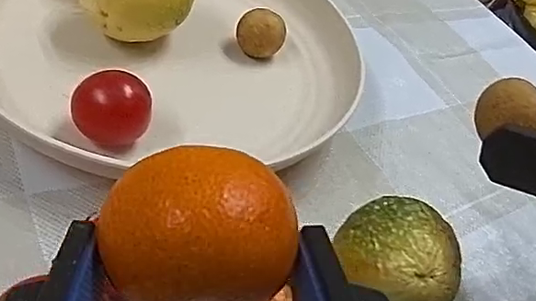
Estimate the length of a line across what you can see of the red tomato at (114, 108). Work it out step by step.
Physical size ~ 3.6 cm
Edges: (71, 108), (151, 108)
Size in pixels = 151 - 71 = 80 px
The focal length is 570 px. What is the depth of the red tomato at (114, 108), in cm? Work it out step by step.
Depth = focal length * physical size / size in pixels = 570 * 3.6 / 80 = 25.6 cm
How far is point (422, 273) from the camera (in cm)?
18.4
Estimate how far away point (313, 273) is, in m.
0.10
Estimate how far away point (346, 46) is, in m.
0.33
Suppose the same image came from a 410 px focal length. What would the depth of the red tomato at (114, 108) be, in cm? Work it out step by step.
Depth = focal length * physical size / size in pixels = 410 * 3.6 / 80 = 18.4 cm
